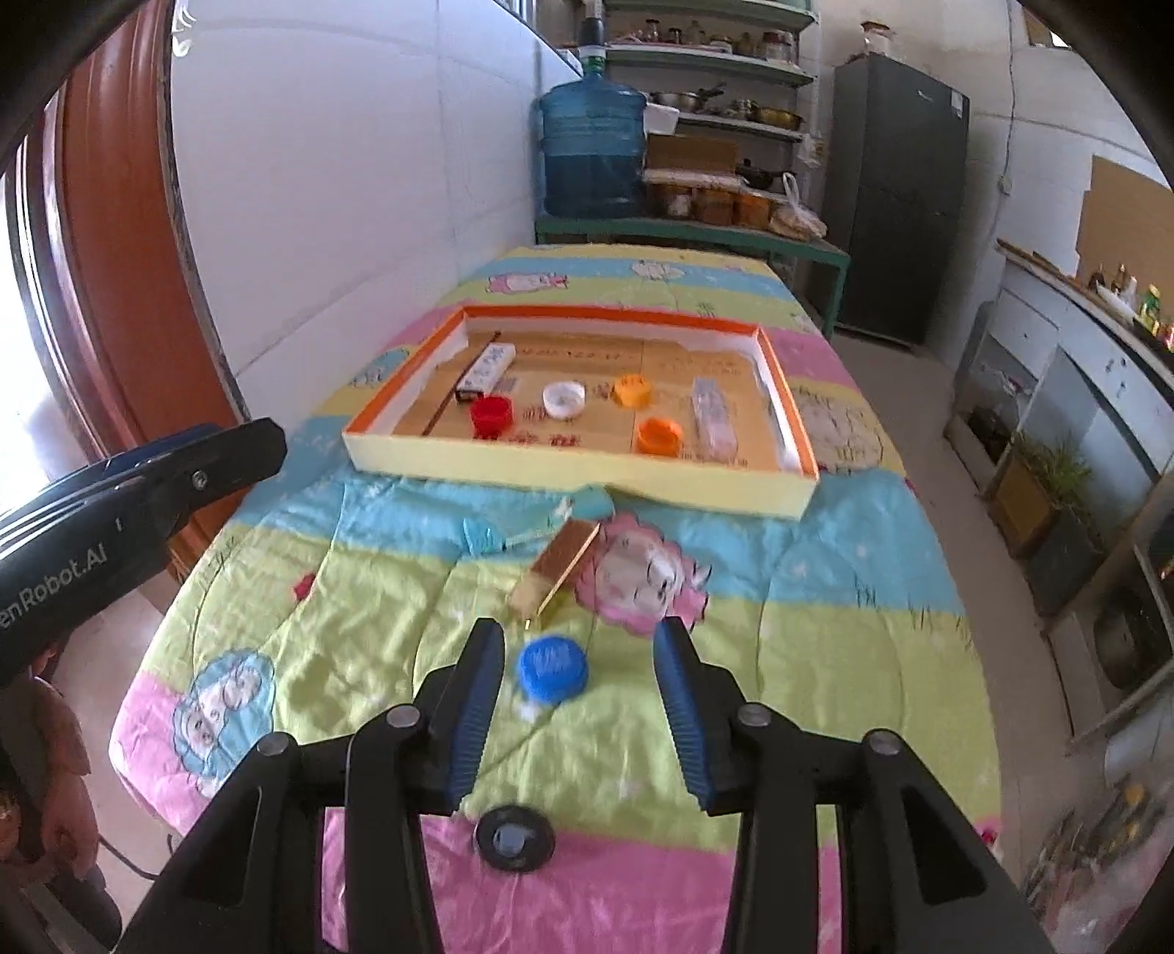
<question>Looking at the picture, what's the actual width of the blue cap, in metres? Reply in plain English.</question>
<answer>Approximately 0.030m.</answer>
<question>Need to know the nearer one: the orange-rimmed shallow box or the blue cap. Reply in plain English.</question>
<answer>Closer: the blue cap</answer>
